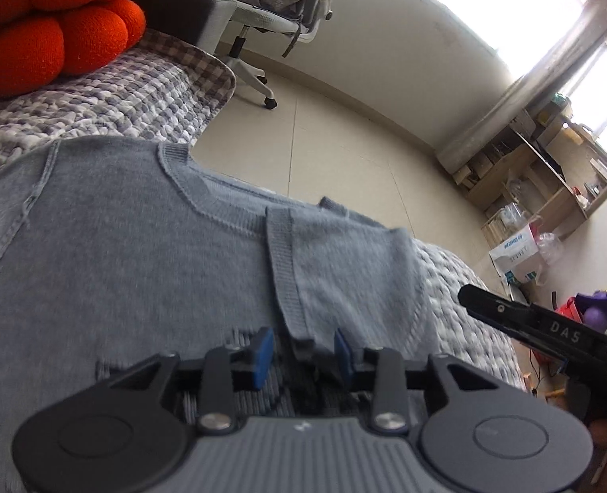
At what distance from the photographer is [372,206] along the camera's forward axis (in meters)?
1.208

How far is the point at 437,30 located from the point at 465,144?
2.844ft

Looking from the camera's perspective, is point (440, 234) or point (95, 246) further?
point (440, 234)

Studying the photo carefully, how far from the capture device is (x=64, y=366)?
102 mm

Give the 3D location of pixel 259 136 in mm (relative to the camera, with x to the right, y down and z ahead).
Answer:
(-174, -436, 1124)

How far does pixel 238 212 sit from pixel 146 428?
0.189 metres

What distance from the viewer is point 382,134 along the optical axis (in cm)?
190.9

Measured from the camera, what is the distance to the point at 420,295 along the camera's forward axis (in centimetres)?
25.4

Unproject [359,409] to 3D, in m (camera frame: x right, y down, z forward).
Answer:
(0.036, 0.102, 0.165)

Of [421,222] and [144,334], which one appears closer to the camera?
[144,334]

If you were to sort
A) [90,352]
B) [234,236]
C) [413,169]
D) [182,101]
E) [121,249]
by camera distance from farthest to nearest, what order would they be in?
[413,169], [182,101], [234,236], [121,249], [90,352]

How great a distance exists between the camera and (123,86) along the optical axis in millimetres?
309

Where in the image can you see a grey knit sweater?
(126, 254)

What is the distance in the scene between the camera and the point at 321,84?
71.77 inches

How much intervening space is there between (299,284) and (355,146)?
1458 millimetres

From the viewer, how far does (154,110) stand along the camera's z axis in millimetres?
344

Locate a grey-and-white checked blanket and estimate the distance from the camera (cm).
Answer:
[447,299], 30.0 cm

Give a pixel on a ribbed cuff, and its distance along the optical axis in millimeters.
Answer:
(283, 270), 210 millimeters

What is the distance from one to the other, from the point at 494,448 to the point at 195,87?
1.904ft

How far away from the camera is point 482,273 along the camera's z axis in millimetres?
1403
